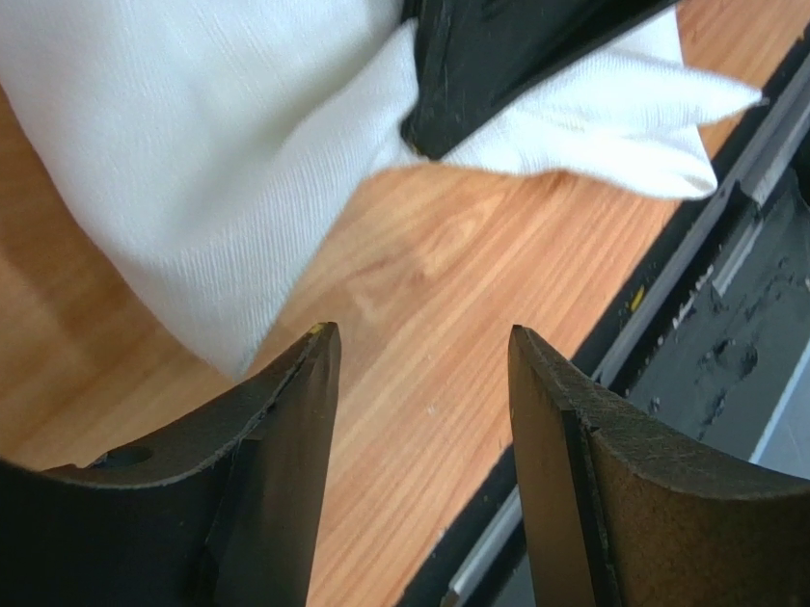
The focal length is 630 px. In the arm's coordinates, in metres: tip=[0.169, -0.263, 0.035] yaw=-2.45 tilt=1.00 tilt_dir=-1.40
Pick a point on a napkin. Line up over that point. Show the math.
Napkin: pixel (177, 116)
Going straight down, the gripper lands at: (357, 329)
Offset right in the picture ≈ -0.052 m
Offset up in the picture ≈ 0.050 m
Picture right, in the arm's axes = (cos(yaw), sin(yaw)) = (cos(-2.45), sin(-2.45)) = (-0.770, -0.638)
Picture up, in the arm's axes = (-sin(yaw), cos(yaw)) = (0.638, -0.770)
Move = offset right × picture right + offset up × picture up = -0.052 × (-0.770, -0.638) + 0.050 × (0.638, -0.770) = (0.072, -0.005) m
Target = tip + move = (0.169, -0.263) + (0.072, -0.005) = (0.241, -0.268) m
Distance to move = √(0.072² + (-0.005)²) = 0.072 m
Already lined up (within 0.02 m)? 0.072 ≥ 0.02, so no
